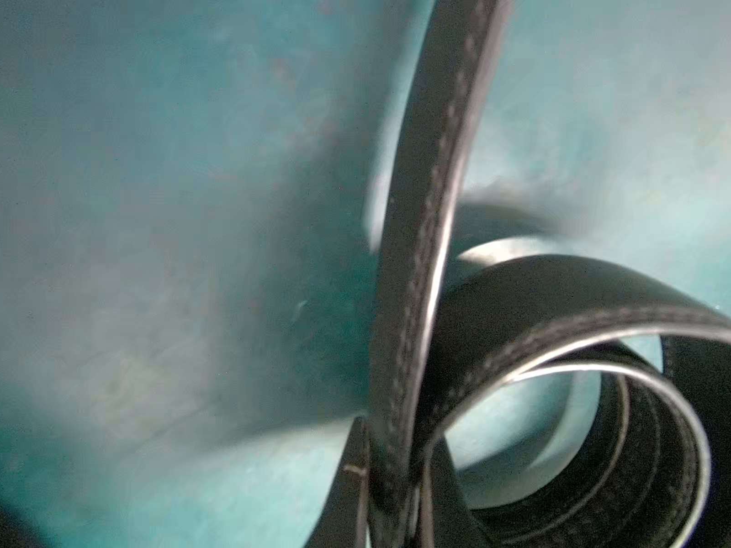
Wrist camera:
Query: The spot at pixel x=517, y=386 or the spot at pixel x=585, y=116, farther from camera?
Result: spot at pixel x=517, y=386
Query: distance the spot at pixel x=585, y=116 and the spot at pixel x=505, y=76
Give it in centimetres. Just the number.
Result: 2.8
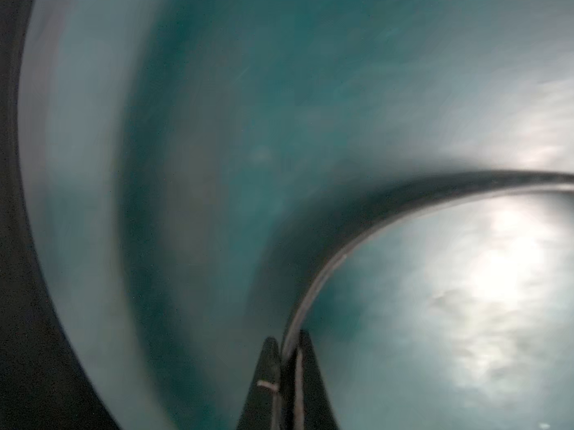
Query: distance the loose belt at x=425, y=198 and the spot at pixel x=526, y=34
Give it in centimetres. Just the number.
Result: 5.0
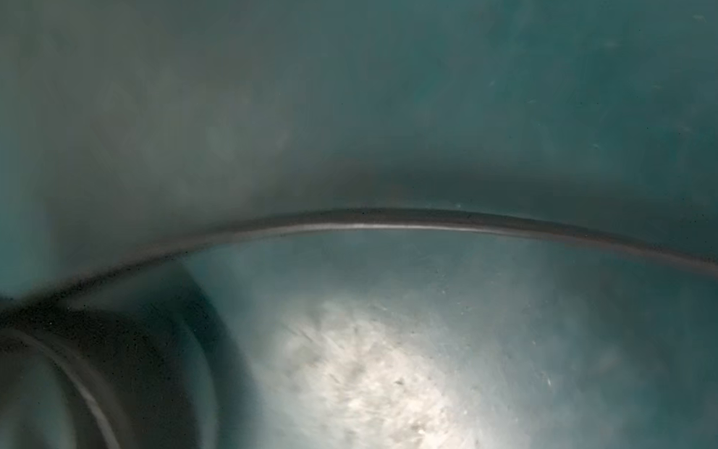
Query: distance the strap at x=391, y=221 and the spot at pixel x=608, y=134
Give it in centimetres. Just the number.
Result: 9.5
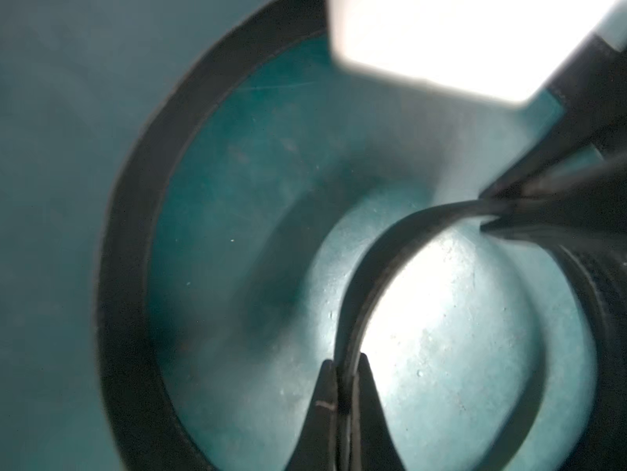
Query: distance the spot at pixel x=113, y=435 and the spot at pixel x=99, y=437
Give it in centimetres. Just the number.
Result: 0.7
